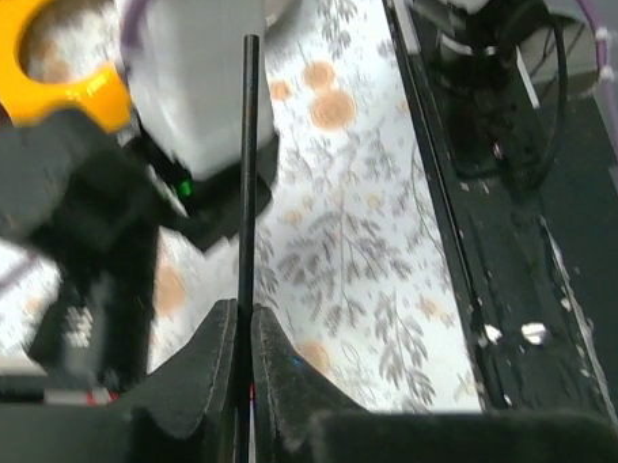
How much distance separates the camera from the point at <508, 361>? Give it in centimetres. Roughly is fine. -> 39 cm
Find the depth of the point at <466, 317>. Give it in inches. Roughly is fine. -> 16 in
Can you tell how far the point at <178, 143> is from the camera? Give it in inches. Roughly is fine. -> 10 in
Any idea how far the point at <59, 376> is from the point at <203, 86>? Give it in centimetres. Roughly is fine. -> 16 cm
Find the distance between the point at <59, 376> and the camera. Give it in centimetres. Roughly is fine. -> 25 cm
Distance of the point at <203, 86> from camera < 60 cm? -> Yes
